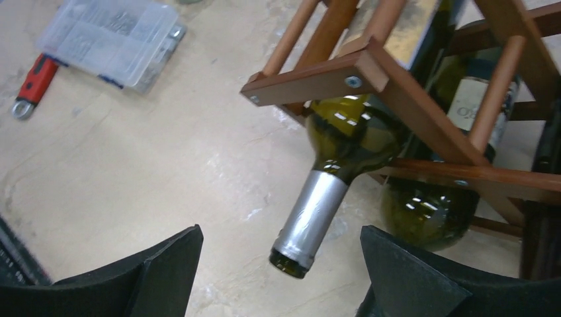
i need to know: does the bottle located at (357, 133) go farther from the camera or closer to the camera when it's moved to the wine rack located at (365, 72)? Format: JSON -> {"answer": "closer"}
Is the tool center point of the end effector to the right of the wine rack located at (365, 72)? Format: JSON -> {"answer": false}
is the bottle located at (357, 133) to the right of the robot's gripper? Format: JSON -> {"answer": true}
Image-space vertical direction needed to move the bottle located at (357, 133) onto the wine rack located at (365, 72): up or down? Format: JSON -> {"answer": "up"}
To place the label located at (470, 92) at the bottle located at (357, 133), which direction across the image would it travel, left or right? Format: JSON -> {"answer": "left"}
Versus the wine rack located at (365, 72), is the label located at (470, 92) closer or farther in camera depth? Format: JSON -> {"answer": "farther"}
